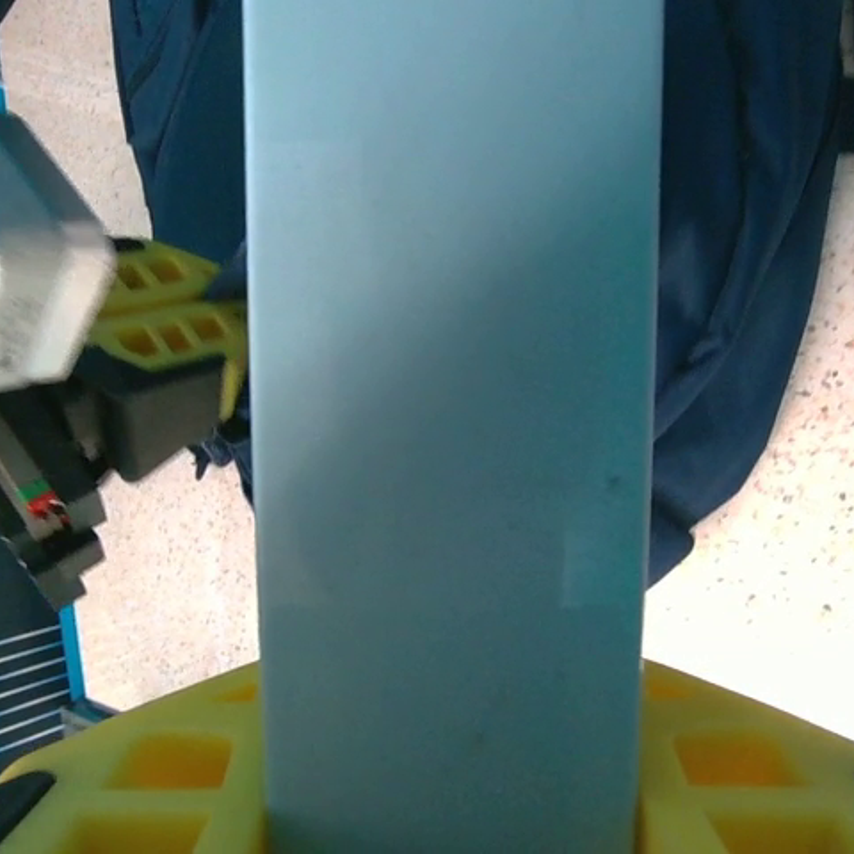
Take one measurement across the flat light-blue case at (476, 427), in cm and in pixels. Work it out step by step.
Actual size ≈ 3.1 cm
Edge pixels: (255, 427), (652, 427)
Size in the image = 652 - 255 = 397 px
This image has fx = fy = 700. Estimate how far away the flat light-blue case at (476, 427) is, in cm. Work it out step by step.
Distance = focal length · actual size / size in the image = 700 · 3.1 / 397 = 5.5 cm
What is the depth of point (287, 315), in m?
0.05
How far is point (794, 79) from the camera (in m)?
0.22
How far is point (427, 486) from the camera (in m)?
0.05
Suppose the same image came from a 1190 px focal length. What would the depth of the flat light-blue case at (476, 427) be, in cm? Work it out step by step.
Distance = focal length · actual size / size in the image = 1190 · 3.1 / 397 = 9.3 cm
